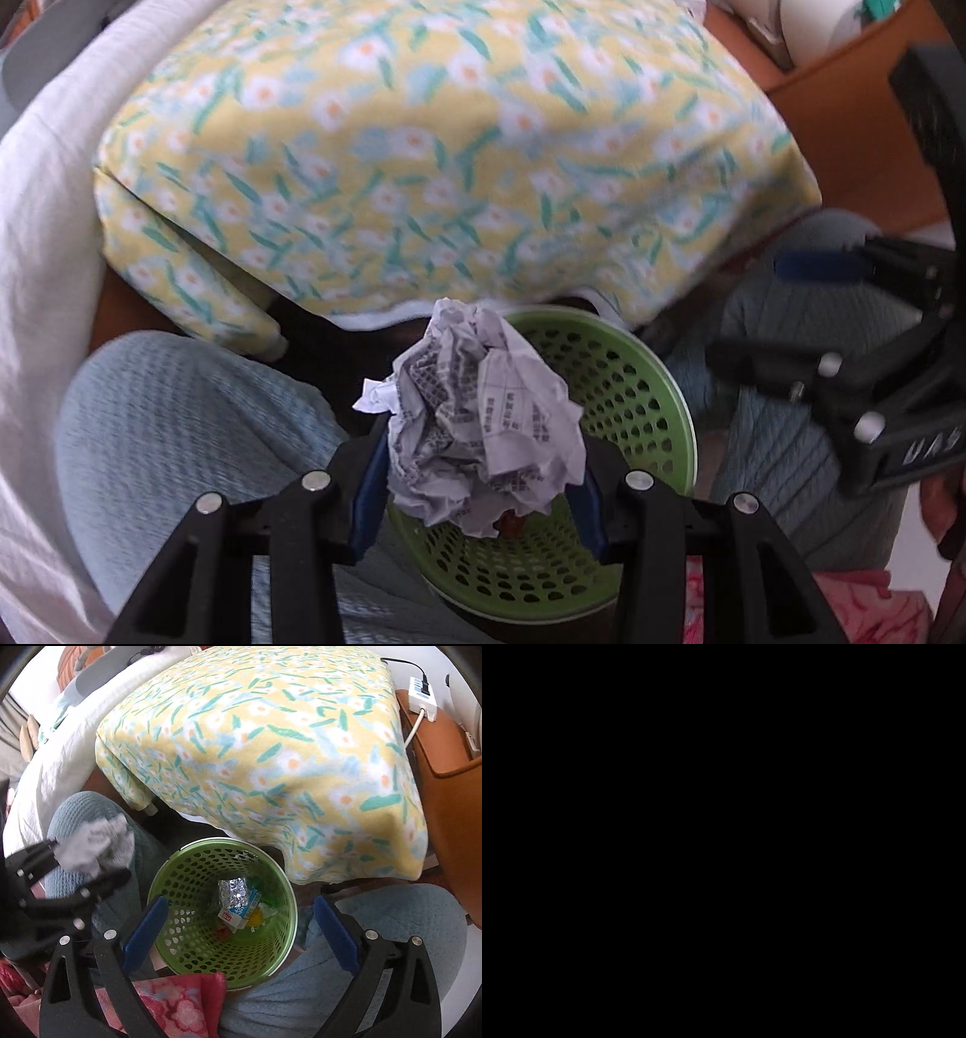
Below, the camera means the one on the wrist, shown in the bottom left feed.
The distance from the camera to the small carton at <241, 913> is 478 mm.
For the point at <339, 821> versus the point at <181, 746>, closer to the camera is the point at <339, 821>.
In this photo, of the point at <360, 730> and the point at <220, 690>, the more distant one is the point at <220, 690>.
